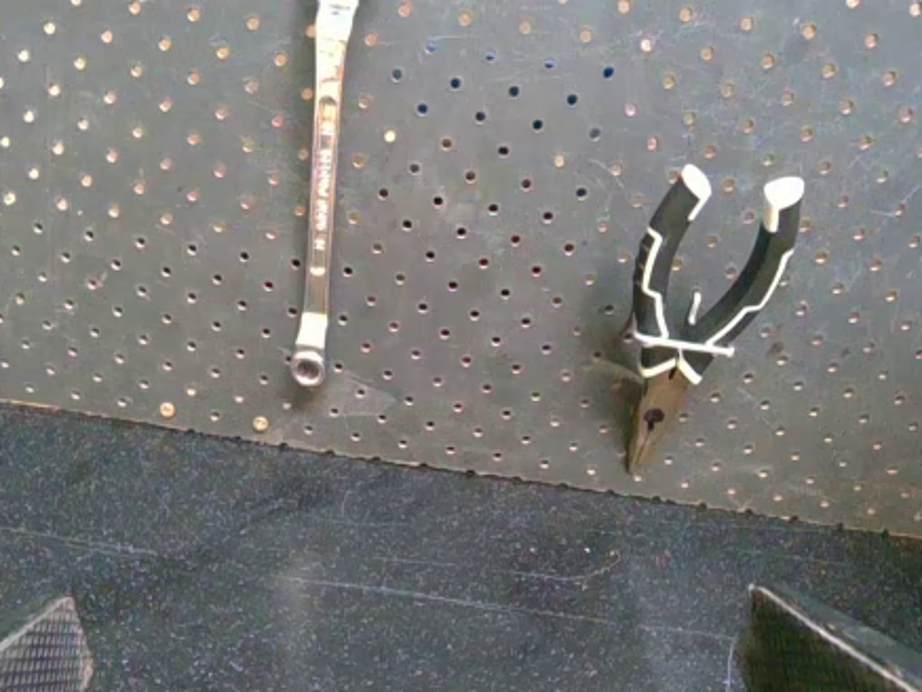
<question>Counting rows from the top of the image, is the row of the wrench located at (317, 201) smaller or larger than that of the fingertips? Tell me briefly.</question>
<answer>The row number is smaller for the wrench located at (317, 201).</answer>
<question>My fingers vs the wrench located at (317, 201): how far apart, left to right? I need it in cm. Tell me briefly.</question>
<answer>Approximately 5.3 centimeters left.</answer>
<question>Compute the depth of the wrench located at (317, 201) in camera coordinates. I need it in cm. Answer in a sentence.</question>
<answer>It's about 31.7 centimeters away.</answer>
